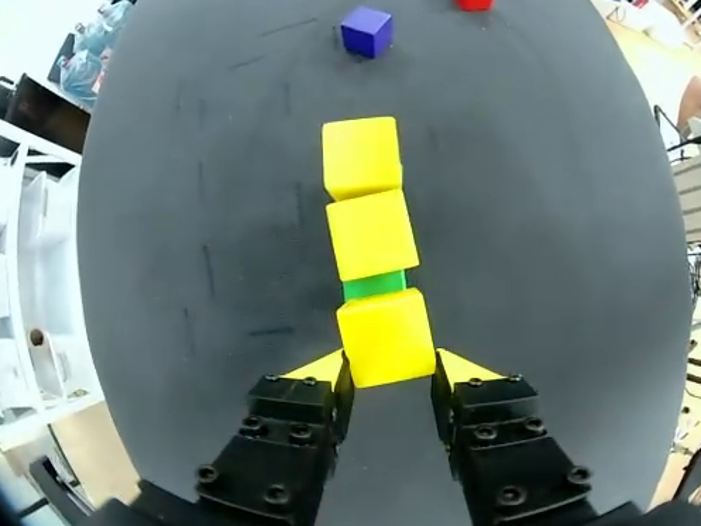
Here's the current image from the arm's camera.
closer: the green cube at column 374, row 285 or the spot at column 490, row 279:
green cube at column 374, row 285
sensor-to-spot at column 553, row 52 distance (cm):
18.0
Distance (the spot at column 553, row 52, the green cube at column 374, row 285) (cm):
28.4
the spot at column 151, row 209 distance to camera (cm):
22.4
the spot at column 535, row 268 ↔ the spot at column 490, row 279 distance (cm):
3.7
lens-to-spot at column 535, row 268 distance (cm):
18.4
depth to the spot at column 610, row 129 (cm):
17.3
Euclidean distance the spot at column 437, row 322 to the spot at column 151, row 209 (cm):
25.8
